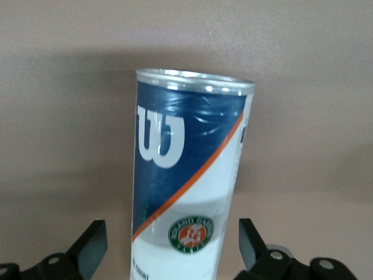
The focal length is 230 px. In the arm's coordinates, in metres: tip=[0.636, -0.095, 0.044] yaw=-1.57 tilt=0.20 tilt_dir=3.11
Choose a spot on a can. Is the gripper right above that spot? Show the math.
Can: at (189, 175)
Spot straight below the gripper: (172, 223)
Offset right in the image ≈ 0.012 m
Offset up in the image ≈ 0.051 m
Image right, in the arm's axes = (cos(yaw), sin(yaw)) = (cos(-1.57), sin(-1.57)) = (0.001, -1.000)
Image up, in the arm's axes = (-sin(yaw), cos(yaw)) = (1.000, 0.001)
Move = offset right · image right + offset up · image up = 0.012 · (0.001, -1.000) + 0.051 · (1.000, 0.001) = (0.051, -0.012) m
Goal = tip + move = (0.636, -0.095) + (0.051, -0.012) = (0.687, -0.107) m
Length of the move = √(0.051² + (-0.012)²) = 0.052 m
Lined up (within 0.02 m)? 0.052 ≥ 0.02, so no
